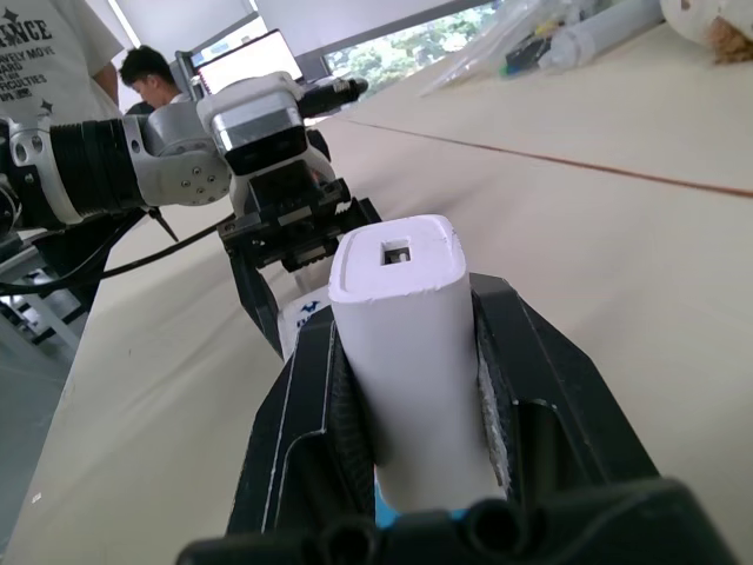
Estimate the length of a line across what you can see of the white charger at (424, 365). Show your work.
True size: about 1.9 cm
Edge pixels: (357, 378), (477, 355)
Apparent size = sqrt((477 - 357)^2 + (378 - 355)^2) = 122 px
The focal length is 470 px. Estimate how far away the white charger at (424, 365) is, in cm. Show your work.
Depth = focal length * true size / apparent size = 470 * 1.9 / 122 = 7.3 cm
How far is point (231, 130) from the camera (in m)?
0.21
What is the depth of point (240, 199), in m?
0.26
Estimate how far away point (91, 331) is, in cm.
41.3
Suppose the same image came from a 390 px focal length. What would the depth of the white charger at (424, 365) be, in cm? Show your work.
Depth = focal length * true size / apparent size = 390 * 1.9 / 122 = 6.1 cm
